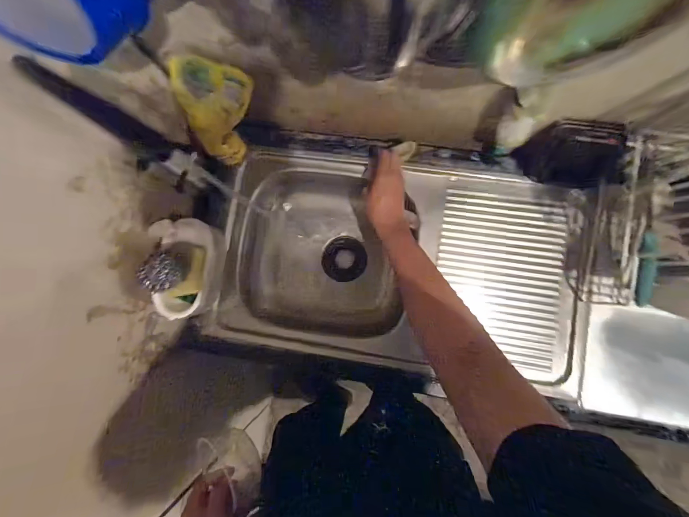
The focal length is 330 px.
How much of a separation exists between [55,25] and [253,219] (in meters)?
0.431

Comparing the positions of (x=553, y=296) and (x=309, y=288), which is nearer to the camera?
(x=553, y=296)

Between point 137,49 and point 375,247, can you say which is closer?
point 137,49

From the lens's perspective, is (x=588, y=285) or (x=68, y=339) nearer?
(x=68, y=339)

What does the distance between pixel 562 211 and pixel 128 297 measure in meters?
0.829

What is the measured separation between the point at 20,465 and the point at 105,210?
42.4 cm

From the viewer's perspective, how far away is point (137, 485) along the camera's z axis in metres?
0.706

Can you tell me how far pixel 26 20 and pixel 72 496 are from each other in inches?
28.89

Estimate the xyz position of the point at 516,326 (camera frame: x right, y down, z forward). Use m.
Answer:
(0.375, 0.150, 0.720)

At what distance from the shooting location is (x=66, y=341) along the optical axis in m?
0.557

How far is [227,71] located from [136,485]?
85.0 cm

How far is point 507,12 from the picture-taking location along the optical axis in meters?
0.253

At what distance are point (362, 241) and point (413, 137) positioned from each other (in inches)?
10.08

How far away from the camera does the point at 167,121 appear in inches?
24.92

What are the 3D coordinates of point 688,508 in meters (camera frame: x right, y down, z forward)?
(1.476, 1.073, 1.415)

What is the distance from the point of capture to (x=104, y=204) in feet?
1.700

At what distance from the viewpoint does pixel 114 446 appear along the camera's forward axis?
0.649m

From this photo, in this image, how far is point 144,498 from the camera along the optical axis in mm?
719

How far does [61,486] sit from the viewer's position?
0.573 metres

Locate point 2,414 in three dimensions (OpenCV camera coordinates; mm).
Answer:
(-510, 232, 491)

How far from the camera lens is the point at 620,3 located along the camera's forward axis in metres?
0.257
